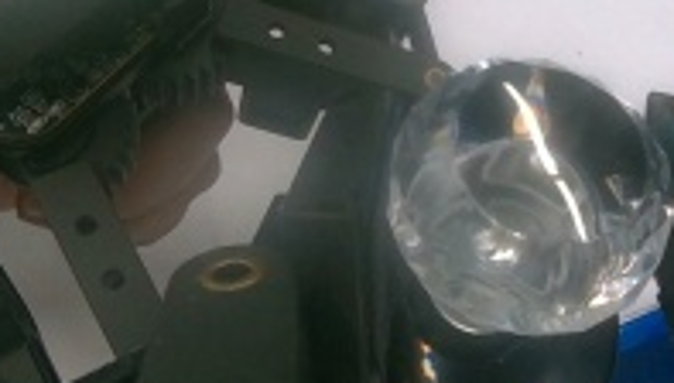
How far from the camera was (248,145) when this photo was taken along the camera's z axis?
12.34 inches

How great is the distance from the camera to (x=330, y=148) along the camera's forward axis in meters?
0.091

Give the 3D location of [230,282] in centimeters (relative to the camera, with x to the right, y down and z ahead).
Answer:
(-1.0, 0.8, 7.4)

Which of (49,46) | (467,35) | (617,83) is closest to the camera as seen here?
(49,46)

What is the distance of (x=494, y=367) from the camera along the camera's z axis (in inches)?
4.05

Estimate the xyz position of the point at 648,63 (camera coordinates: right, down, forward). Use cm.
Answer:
(14.5, -6.0, 32.7)

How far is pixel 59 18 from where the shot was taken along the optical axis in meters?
0.124

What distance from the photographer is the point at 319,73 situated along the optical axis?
149mm

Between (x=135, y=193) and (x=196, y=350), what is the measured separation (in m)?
0.109

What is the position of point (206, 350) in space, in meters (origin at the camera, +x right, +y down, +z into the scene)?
(-0.010, 0.013, 0.065)

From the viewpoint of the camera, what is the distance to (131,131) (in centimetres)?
14.3

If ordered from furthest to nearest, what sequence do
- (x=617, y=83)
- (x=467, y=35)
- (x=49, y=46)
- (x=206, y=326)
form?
(x=467, y=35) > (x=617, y=83) > (x=49, y=46) > (x=206, y=326)

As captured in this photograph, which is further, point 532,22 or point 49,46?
point 532,22

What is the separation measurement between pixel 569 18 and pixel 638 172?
291 mm

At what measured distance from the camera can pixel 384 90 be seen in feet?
0.493

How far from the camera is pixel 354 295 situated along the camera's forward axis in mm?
79

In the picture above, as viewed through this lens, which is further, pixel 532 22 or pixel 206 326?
pixel 532 22

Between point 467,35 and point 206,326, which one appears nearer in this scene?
point 206,326

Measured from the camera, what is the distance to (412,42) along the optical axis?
0.167 metres

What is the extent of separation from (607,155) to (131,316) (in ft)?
0.261

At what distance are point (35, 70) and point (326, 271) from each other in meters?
0.075

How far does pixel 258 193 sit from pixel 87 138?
0.528 feet

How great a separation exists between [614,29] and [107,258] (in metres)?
0.290
